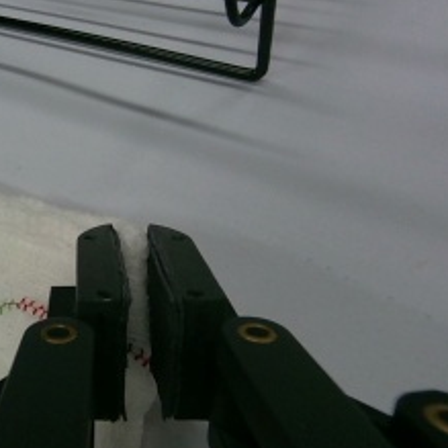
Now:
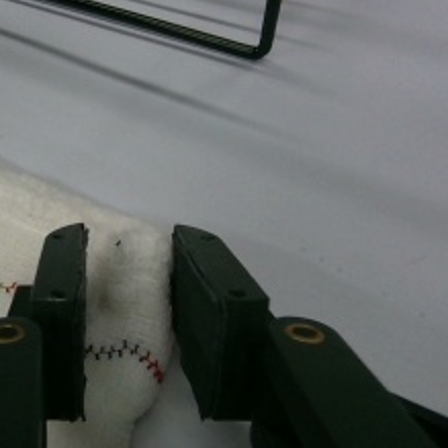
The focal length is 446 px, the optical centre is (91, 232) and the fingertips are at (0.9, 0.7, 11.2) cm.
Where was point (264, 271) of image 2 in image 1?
[276, 281]
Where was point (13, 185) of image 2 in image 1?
[13, 208]
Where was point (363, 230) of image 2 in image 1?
[367, 237]
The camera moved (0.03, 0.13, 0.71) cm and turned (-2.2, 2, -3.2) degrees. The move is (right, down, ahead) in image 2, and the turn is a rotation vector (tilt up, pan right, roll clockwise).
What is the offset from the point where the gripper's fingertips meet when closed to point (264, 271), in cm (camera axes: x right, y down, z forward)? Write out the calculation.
Match in image 1: (276, 281)
Lens distortion: small
Without the rotation = (276, 281) rotated by (2.2, -2, 3.2) degrees = (255, 273)
Parallax in x = 255 - 264 = -9 px, too small to triangulate
Estimated depth ≈ 11.6 cm
Right of the camera = (x - centre x) * depth / focal length = (264 - 91) * 11.6 / 446 = 4.5 cm
Down from the camera = (y - centre y) * depth / focal length = (271 - 232) * 11.6 / 446 = 1.0 cm
From the fingertips = (right, down, depth) - fingertips = (4.5, 1.0, 11.6) - (0.9, 0.7, 11.2) = (3.6, 0.3, 0.4) cm
Between the fingers? maybe
